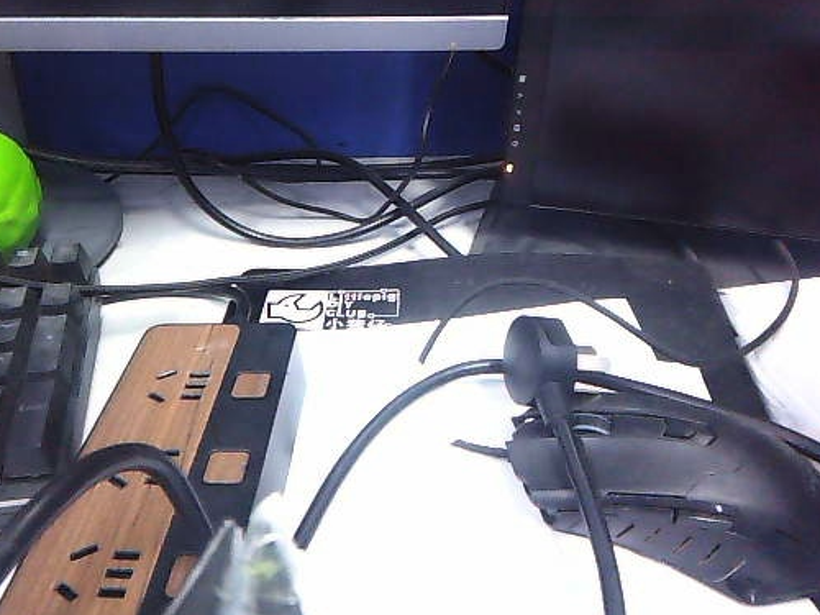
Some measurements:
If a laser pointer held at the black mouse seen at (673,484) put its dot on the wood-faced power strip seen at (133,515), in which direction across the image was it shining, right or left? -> left
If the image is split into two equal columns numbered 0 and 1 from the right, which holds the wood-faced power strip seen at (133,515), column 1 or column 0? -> column 1
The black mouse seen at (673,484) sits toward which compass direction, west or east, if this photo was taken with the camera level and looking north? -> east
